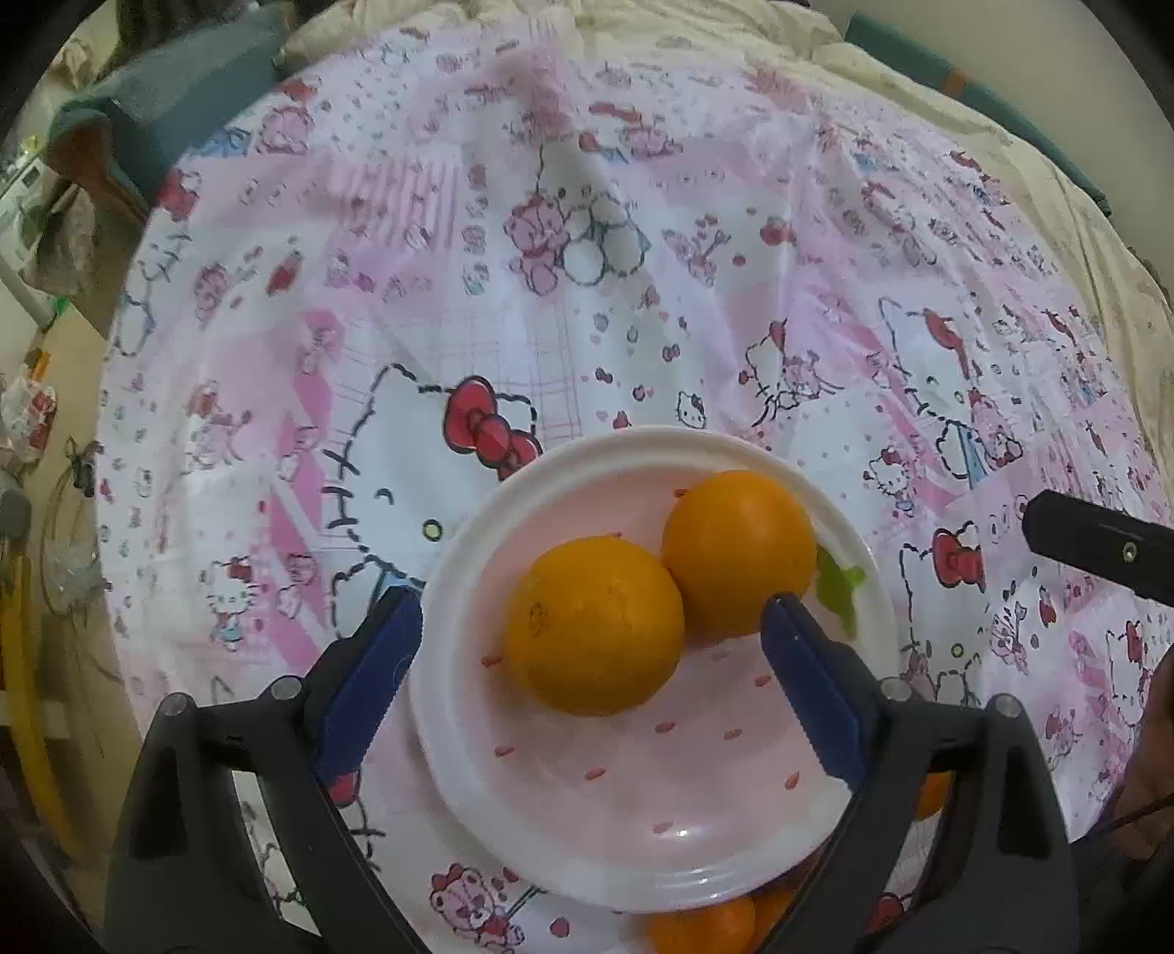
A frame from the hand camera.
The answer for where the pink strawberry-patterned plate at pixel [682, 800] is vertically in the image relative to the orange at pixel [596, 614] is down.
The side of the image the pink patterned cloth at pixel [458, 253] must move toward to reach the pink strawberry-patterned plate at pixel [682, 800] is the right.
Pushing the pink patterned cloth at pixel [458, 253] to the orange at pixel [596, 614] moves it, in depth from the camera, closer
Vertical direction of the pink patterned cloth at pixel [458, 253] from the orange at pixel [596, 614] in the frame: up
